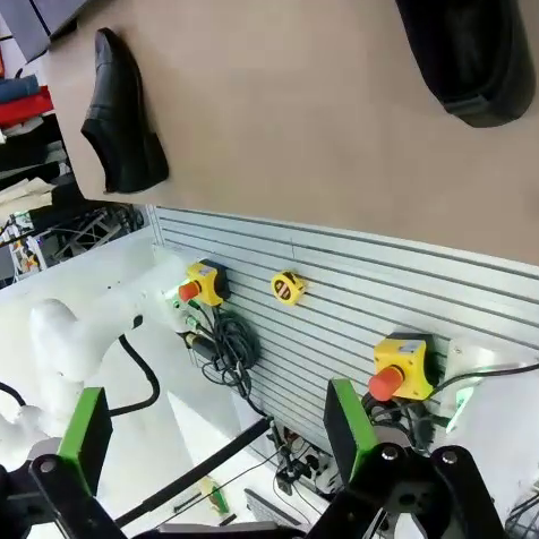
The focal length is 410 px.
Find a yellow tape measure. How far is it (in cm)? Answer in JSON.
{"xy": [287, 287], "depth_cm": 71.4}
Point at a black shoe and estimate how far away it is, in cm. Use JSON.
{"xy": [116, 128], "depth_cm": 56.5}
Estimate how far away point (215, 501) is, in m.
1.337
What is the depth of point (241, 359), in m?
0.951
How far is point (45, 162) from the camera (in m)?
1.747
